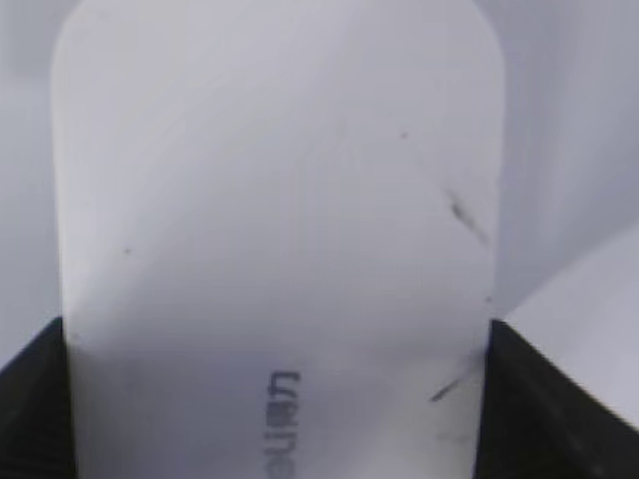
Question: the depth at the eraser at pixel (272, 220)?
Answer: 9.8 cm

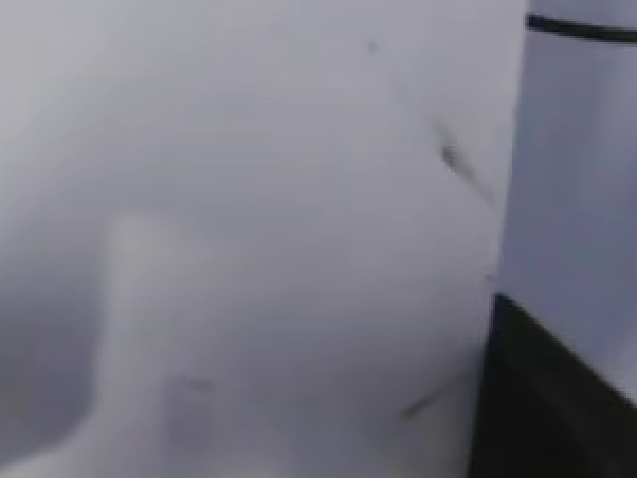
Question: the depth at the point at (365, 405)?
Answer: 10.8 cm

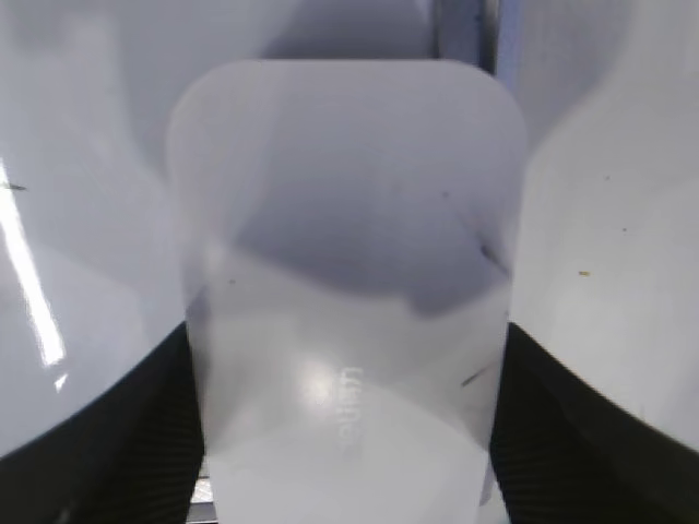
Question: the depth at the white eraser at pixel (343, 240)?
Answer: 9.6 cm

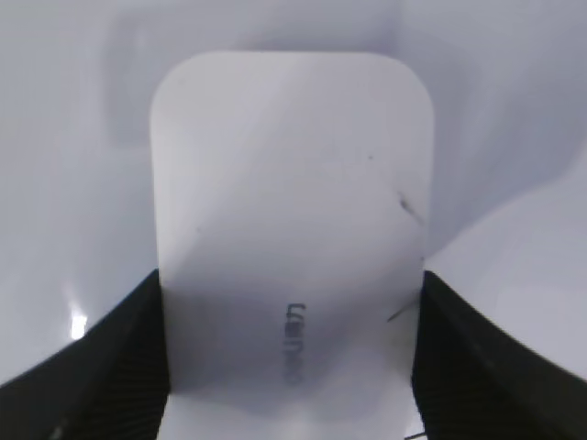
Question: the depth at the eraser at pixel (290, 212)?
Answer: 9.8 cm

